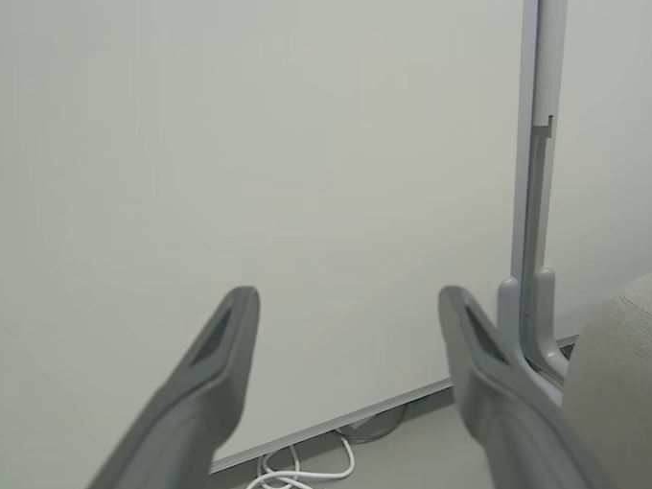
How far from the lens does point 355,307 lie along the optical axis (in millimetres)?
697

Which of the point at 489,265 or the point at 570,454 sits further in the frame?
the point at 489,265

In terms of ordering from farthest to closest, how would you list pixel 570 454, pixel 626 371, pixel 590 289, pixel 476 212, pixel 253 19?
1. pixel 590 289
2. pixel 476 212
3. pixel 253 19
4. pixel 626 371
5. pixel 570 454

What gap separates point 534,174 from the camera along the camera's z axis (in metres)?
0.737

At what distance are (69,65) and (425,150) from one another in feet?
1.421

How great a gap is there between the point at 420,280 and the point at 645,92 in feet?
1.656

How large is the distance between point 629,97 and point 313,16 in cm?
55.2

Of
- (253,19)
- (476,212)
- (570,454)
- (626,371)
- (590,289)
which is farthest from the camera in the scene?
(590,289)

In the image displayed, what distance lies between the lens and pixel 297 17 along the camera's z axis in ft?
1.817

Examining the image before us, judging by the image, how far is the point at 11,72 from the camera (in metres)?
0.484

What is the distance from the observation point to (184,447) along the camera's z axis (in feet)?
0.230

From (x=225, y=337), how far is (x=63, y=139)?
0.511 m

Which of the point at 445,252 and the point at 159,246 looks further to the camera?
the point at 445,252

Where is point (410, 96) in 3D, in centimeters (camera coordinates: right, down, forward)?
(11.4, -19.8, 62.8)

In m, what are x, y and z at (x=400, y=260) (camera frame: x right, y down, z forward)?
(0.113, 0.023, 0.699)

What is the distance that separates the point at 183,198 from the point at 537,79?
0.536 metres

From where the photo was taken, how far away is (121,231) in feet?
1.838

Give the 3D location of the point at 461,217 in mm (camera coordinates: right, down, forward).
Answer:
(211, -43, 715)

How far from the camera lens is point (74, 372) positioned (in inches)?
23.20

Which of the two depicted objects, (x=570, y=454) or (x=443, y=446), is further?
(x=443, y=446)

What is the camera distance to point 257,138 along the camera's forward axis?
0.579 m

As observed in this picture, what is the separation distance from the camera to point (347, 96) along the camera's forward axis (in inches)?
23.65

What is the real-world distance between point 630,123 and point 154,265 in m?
0.785
